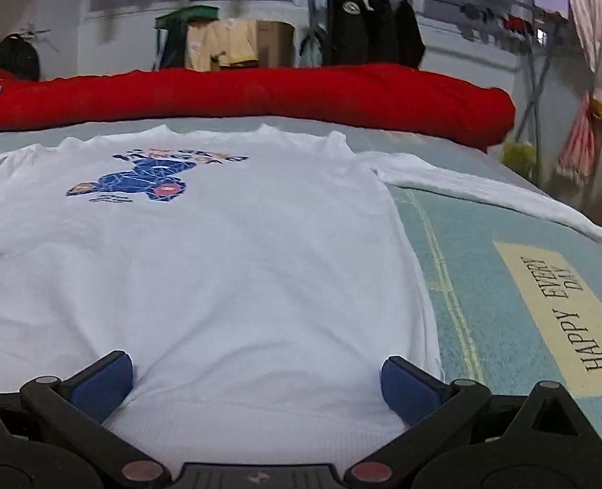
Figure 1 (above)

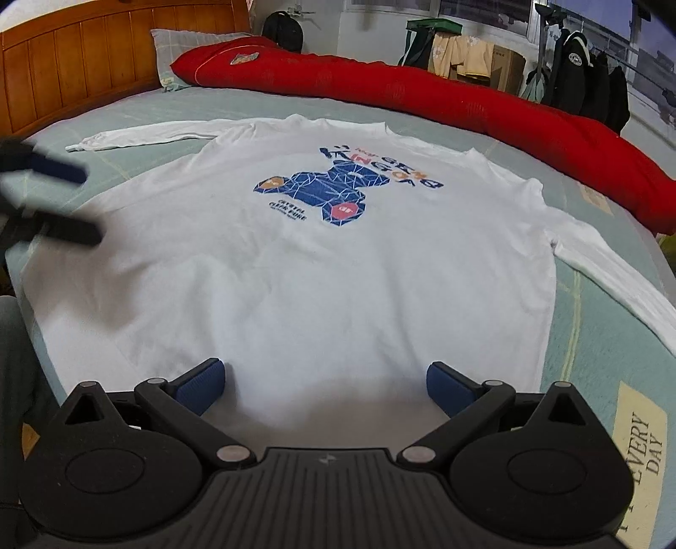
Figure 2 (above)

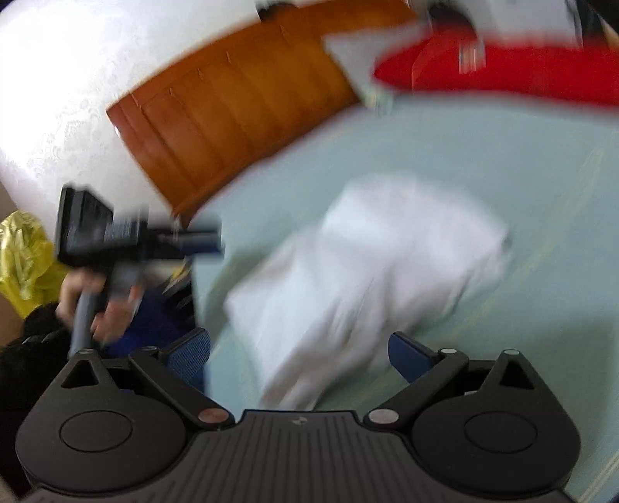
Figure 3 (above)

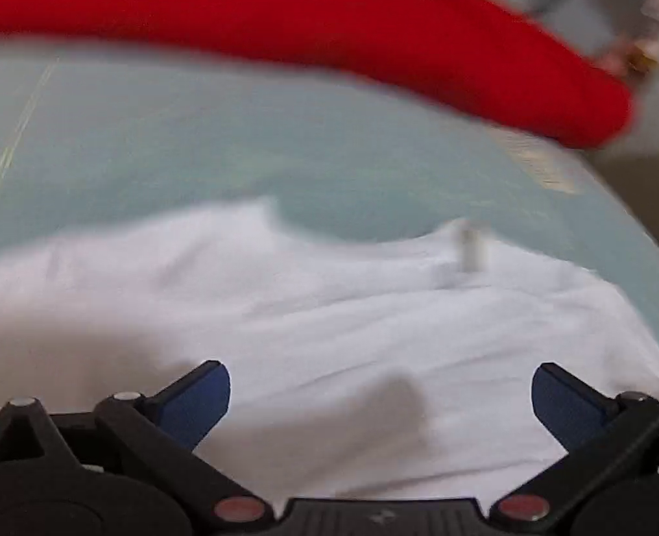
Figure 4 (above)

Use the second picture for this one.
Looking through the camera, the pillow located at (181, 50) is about 955 mm away.
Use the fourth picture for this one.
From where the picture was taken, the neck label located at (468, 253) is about 289 mm away.
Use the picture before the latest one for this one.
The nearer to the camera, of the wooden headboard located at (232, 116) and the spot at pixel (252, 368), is the spot at pixel (252, 368).
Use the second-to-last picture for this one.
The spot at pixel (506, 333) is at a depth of 150 mm.
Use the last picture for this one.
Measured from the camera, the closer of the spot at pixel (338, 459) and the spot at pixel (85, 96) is the spot at pixel (338, 459).
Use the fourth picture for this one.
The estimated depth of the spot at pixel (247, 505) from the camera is 64 mm.
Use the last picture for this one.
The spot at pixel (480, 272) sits 280 mm from the camera.
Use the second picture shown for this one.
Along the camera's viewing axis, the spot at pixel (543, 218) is 287 mm out.
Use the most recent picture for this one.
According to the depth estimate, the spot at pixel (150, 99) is 321 mm from the camera.
